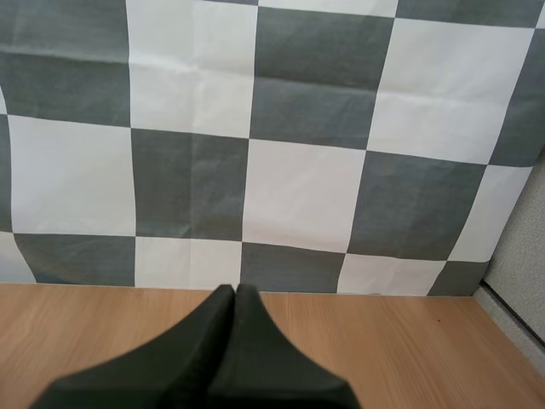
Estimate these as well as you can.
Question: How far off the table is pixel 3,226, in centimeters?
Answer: approx. 7.4 centimetres

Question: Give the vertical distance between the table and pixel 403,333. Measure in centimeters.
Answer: approx. 0.0 centimetres

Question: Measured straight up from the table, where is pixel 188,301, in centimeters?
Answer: approx. 0.0 centimetres

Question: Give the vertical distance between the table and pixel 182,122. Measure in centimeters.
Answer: approx. 23.7 centimetres

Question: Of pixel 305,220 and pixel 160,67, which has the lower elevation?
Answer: pixel 305,220

